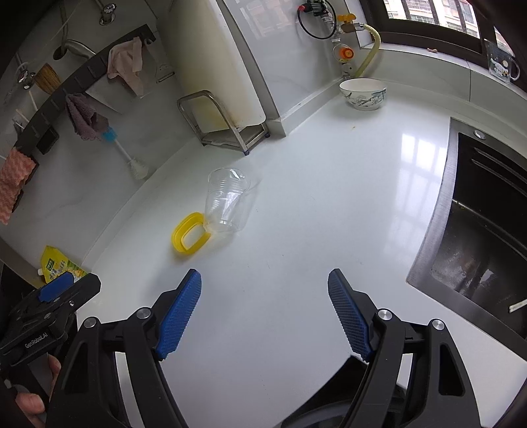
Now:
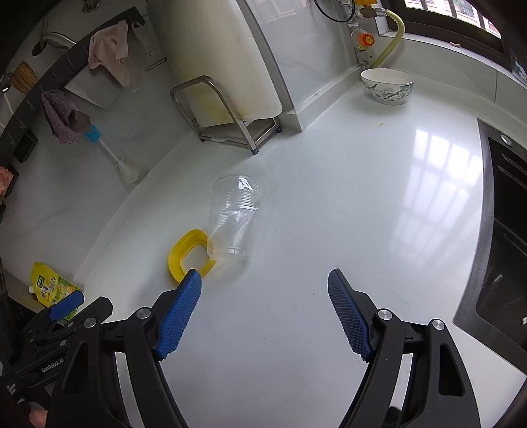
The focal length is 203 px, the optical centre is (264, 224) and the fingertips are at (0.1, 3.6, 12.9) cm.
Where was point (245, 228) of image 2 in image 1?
[234, 208]
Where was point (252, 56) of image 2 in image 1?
[241, 75]
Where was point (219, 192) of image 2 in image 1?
[214, 181]
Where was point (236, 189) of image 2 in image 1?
[228, 178]
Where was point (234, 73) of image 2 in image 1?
[228, 88]
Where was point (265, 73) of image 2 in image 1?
[251, 89]
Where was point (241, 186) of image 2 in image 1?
[231, 176]
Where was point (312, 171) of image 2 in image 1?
[291, 167]
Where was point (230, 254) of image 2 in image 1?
[222, 228]
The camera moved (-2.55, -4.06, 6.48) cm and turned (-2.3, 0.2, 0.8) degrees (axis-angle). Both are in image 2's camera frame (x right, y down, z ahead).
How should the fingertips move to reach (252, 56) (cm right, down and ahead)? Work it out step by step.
Match in image 1: (241, 75)
Lens distortion: too large to triangulate
Estimated depth ≈ 18.9 cm
Right of the camera ≈ -1.6 cm
Down from the camera ≈ -21.2 cm
From the fingertips = (right, down, depth) - fingertips = (-1.6, -21.2, 18.9) - (0.1, 3.6, 12.9) = (-1.7, -24.8, 6.0) cm
Between the fingers? no
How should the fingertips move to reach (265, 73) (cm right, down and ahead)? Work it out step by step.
Match in image 1: (251, 89)
Lens distortion: too large to triangulate
Estimated depth ≈ 20.7 cm
Right of the camera ≈ 0.1 cm
Down from the camera ≈ -19.3 cm
From the fingertips = (right, down, depth) - fingertips = (0.1, -19.3, 20.7) - (0.1, 3.6, 12.9) = (0.0, -22.9, 7.8) cm
Between the fingers? no
